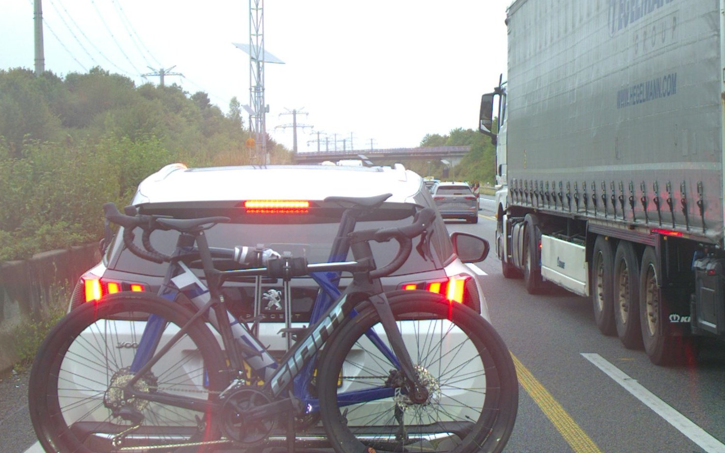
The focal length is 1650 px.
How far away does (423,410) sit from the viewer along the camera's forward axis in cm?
560

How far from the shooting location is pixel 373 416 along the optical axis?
575 cm

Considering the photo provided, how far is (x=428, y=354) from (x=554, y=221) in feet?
50.8

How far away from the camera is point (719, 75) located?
1054cm

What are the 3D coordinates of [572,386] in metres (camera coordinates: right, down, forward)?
(1.56, 1.18, 12.28)

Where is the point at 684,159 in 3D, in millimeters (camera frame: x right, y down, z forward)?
(2359, -486, 12090)

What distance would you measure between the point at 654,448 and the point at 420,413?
3.93 m

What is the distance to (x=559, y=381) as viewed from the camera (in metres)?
12.6

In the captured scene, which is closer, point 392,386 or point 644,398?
point 392,386

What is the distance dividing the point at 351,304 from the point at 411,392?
1.42ft

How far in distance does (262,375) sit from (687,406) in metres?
5.73

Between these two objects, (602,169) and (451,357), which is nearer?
(451,357)

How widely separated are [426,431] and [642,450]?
353 centimetres

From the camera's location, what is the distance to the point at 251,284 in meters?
5.77

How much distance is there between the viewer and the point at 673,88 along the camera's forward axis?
12.5 m

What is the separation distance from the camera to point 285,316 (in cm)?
619

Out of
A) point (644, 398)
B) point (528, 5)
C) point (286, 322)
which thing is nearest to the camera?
point (286, 322)

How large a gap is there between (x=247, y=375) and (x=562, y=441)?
4.08 meters

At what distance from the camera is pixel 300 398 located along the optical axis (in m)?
5.71

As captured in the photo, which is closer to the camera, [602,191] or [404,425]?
[404,425]

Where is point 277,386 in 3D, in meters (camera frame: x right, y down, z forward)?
(-0.30, 0.55, 5.74)

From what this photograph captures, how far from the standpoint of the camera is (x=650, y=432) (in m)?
10.2

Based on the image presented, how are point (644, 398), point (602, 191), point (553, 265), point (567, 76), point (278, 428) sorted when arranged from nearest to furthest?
point (278, 428) → point (644, 398) → point (602, 191) → point (567, 76) → point (553, 265)
